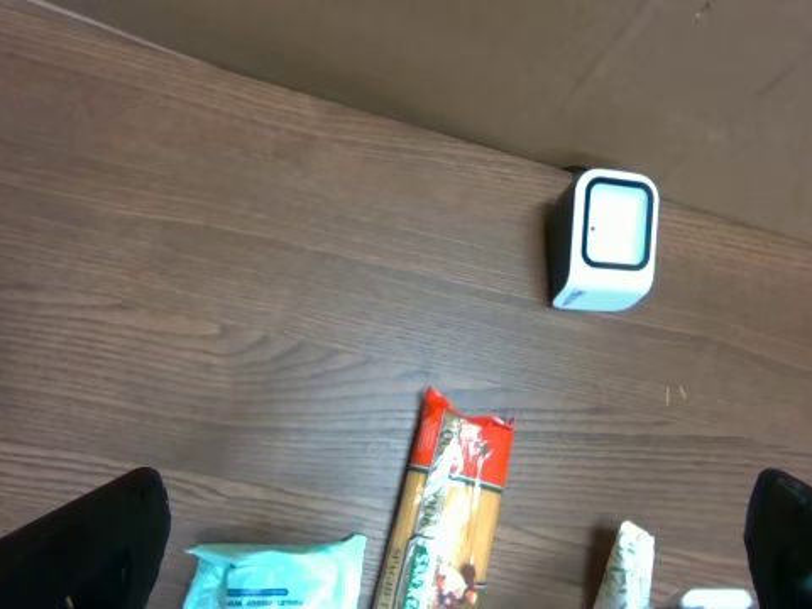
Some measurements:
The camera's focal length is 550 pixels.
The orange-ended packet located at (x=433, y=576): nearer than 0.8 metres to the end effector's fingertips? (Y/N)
Y.
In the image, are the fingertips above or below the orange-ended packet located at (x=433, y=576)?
Above.
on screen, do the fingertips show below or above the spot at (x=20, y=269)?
Below.
